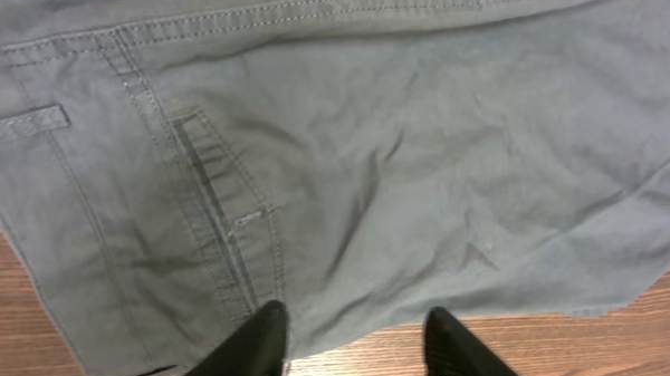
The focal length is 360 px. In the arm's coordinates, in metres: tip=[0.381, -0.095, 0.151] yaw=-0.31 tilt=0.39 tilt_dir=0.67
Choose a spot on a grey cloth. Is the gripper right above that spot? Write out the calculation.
Grey cloth: pixel (371, 156)
Spot straight below the gripper: (306, 213)
Gap right in the image: about 0.044 m
Gap up in the image: about 0.038 m
Image right, in the arm's axes = (cos(yaw), sin(yaw)) = (cos(-0.31), sin(-0.31)) = (0.952, -0.305)
Image up, in the arm's axes = (-sin(yaw), cos(yaw)) = (0.305, 0.952)
Move = gap right * image right + gap up * image up = 0.044 * (0.952, -0.305) + 0.038 * (0.305, 0.952) = (0.053, 0.023) m
New position = tip + move = (0.381, -0.095) + (0.053, 0.023) = (0.434, -0.072) m
Length of the move = sqrt(0.053^2 + 0.023^2) = 0.058 m
Lined up (within 0.02 m)? 0.058 >= 0.02, so no
